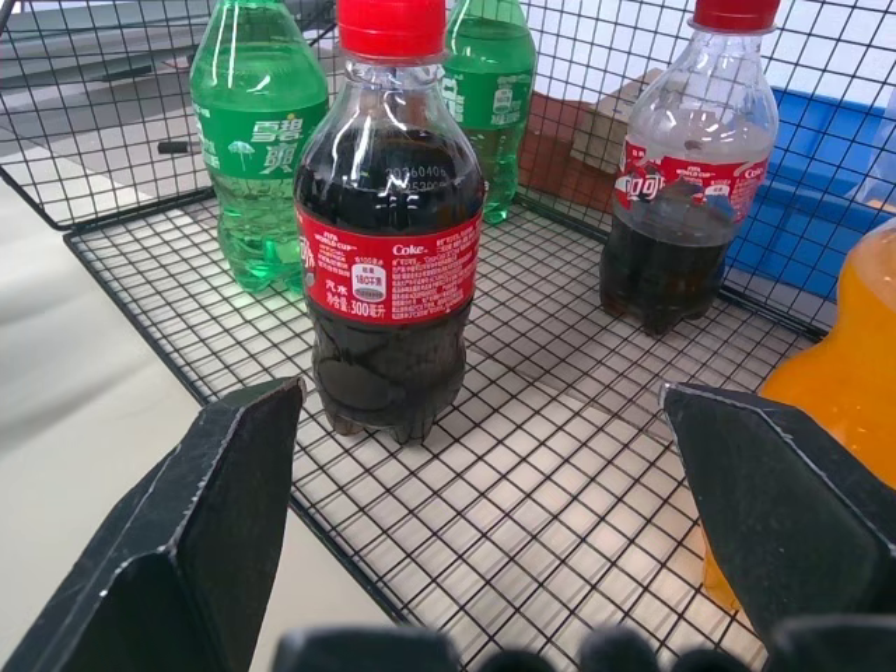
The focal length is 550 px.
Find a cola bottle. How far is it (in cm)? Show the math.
Pixel: (704, 122)
Endpoints: (624, 144), (762, 178)
Span in pixels = √((762 − 624)² + (178 − 144)²) = 142 px
Actual span ≈ 6.5 cm
Depth = focal length × actual span ÷ span in pixels = 550 × 6.5 ÷ 142 = 25.2 cm
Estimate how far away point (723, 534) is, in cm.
8.3
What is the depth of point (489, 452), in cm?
24.2
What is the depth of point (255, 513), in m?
0.075
